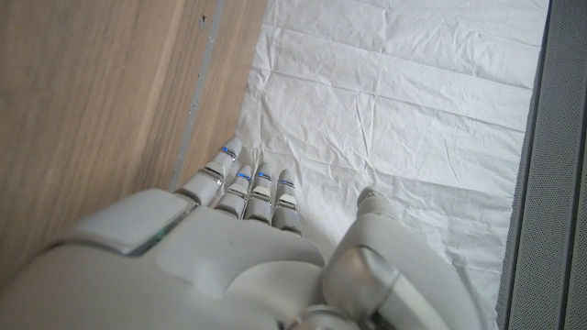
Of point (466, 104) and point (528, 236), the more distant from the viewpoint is point (528, 236).
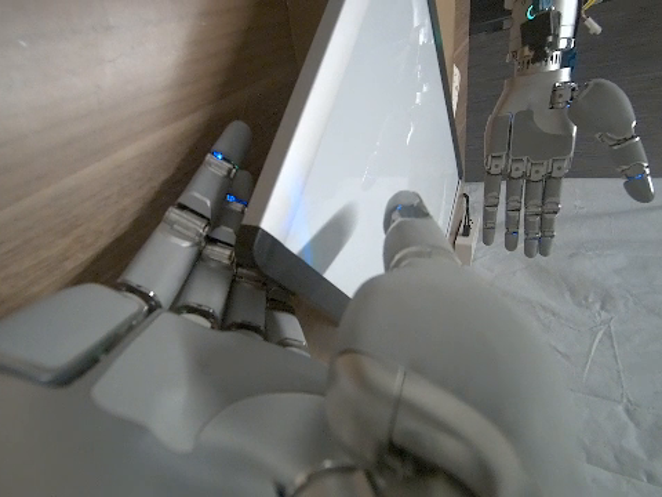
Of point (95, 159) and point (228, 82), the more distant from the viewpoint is point (228, 82).
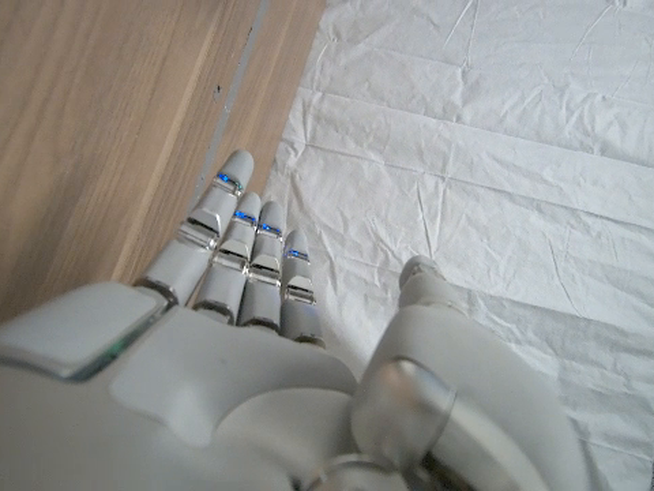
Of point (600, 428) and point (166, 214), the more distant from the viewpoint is point (600, 428).
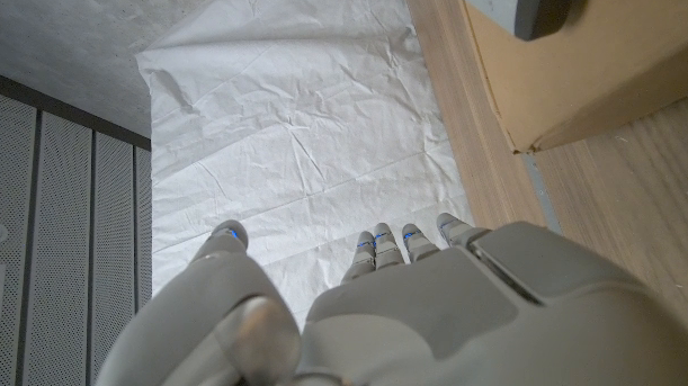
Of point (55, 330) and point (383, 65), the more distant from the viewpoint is point (55, 330).
